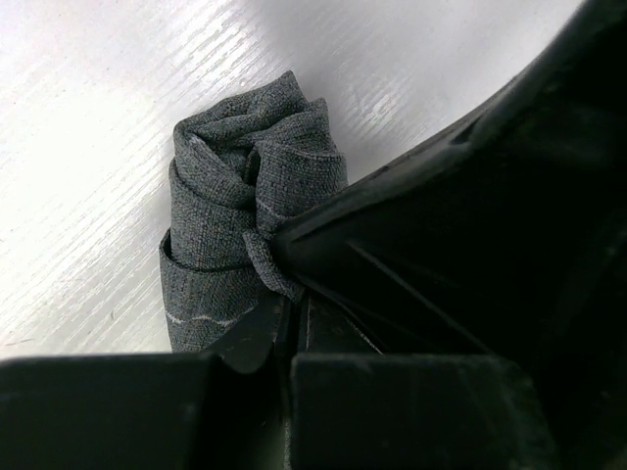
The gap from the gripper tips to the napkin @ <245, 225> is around 36mm.
